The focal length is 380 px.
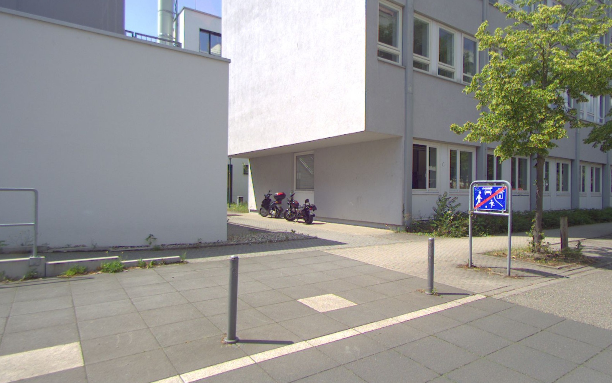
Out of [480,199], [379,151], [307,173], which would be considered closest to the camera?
[480,199]

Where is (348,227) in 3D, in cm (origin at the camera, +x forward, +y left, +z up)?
(1350, -154, -123)

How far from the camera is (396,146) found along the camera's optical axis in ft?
41.9

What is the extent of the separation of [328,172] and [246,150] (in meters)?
5.29

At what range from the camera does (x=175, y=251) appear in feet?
26.4

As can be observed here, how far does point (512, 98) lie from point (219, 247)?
7.00m

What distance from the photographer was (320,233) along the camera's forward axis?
1159 cm

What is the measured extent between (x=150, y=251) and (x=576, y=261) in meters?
8.65

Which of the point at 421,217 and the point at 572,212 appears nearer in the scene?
the point at 421,217

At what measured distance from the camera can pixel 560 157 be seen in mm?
20091

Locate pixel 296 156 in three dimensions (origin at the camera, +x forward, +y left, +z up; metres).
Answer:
(18.48, 0.47, 1.64)

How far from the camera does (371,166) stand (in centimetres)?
1379

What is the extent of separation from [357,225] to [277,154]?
24.1 ft

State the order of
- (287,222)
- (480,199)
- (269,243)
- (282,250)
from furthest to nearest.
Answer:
(287,222) > (269,243) > (282,250) > (480,199)

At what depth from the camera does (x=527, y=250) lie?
26.8 ft

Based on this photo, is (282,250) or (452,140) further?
(452,140)

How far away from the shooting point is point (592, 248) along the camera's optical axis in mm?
9260

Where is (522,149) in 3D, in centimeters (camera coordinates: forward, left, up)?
(762, -446, 83)

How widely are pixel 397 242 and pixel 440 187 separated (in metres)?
5.64

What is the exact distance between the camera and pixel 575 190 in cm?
2123

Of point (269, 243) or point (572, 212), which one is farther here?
point (572, 212)

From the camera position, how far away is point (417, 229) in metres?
12.2

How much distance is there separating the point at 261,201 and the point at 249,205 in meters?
3.38
